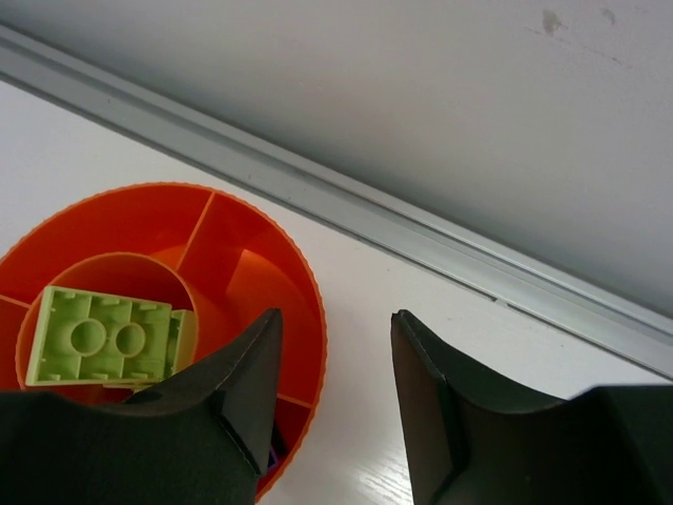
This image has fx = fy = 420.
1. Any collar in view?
No.
2. Locate the grey metal rail and estimate the distance from the camera (cm).
<421, 226>, 30.6 centimeters
